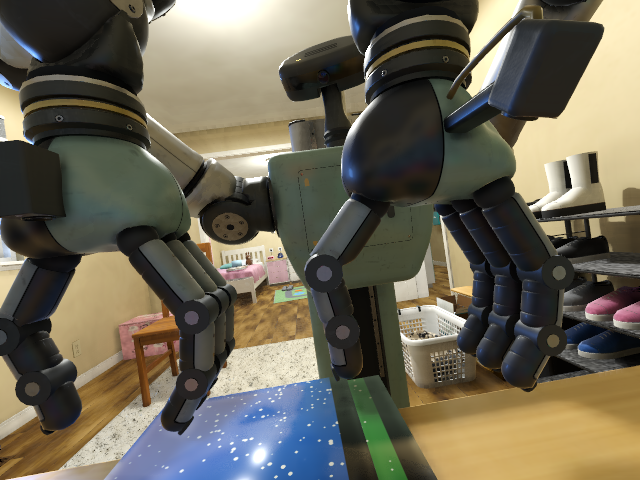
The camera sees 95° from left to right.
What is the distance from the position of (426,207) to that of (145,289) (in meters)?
3.807

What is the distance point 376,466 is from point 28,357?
0.731ft

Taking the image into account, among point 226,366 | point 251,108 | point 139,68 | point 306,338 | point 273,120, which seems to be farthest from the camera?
point 273,120

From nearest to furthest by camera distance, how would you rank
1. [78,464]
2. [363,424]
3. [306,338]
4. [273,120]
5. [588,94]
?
1. [363,424]
2. [588,94]
3. [78,464]
4. [306,338]
5. [273,120]

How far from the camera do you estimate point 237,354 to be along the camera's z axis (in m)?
2.572

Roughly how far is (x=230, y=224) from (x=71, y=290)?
8.867ft

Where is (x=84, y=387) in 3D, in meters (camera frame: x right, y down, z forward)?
(-1.882, 1.179, 2.349)

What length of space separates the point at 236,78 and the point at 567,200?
2.624 meters

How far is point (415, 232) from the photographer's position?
550 millimetres

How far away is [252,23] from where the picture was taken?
79.53 inches

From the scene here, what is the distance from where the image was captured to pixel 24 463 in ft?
4.863

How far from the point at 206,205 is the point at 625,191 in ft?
5.242

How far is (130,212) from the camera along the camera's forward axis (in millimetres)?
146

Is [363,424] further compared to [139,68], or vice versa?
[363,424]

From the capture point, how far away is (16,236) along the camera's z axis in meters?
0.147

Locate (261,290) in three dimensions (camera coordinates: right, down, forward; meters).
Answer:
(-1.233, 1.065, 6.197)

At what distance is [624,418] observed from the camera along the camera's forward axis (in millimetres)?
222

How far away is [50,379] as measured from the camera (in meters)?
0.166

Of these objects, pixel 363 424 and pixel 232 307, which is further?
pixel 363 424

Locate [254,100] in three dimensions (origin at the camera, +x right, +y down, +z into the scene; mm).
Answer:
(-686, -1462, 3080)

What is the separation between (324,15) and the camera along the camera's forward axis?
80.37 inches

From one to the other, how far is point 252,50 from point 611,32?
6.993ft
